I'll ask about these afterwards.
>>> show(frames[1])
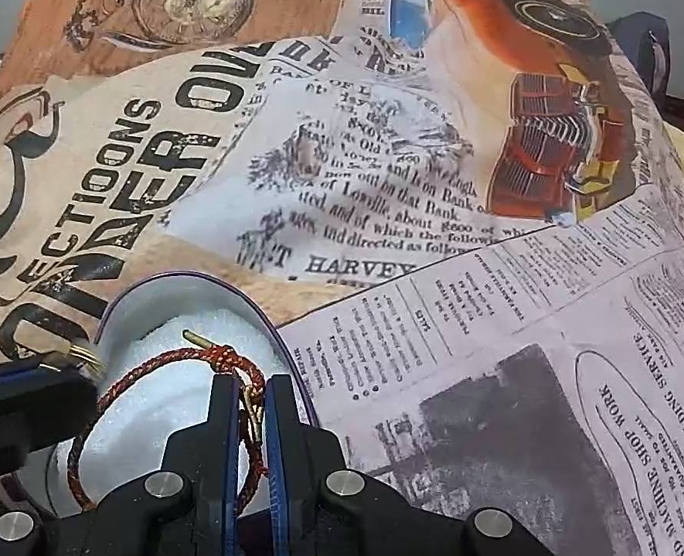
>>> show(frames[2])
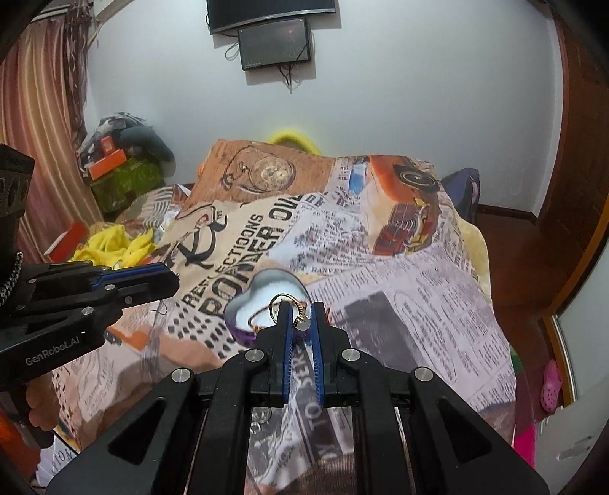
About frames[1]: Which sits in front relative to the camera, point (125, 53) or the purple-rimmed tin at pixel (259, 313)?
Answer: purple-rimmed tin at pixel (259, 313)
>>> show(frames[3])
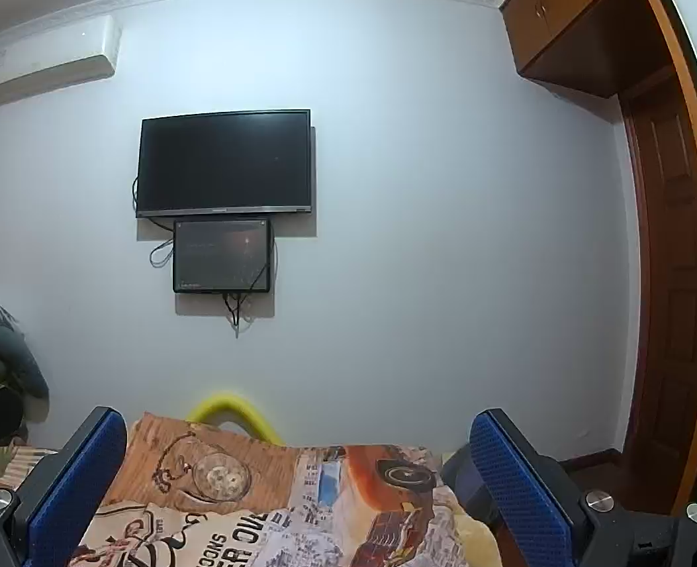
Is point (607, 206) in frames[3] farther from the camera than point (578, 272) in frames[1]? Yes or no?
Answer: Yes.
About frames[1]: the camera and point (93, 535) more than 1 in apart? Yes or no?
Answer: Yes.
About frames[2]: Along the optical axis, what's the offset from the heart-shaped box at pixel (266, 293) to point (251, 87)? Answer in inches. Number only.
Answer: 34.0
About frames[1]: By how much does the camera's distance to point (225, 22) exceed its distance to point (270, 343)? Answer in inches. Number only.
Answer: 10.6
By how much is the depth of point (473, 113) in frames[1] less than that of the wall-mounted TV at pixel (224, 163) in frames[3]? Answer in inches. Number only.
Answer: 49.4
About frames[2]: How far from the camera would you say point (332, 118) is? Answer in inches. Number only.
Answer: 47.9
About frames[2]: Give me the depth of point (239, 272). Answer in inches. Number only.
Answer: 12.3
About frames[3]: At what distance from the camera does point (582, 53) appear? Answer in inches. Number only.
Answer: 56.8
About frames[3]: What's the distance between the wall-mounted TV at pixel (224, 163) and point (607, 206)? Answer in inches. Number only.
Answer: 75.8
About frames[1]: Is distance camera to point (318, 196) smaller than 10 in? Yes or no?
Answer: Yes.
